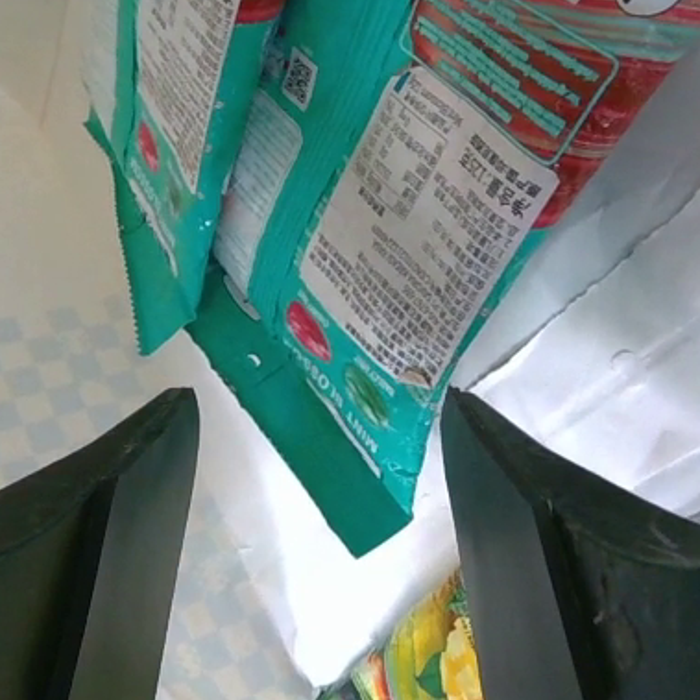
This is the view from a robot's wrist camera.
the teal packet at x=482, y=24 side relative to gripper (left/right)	right
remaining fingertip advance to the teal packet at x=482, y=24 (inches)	2.2
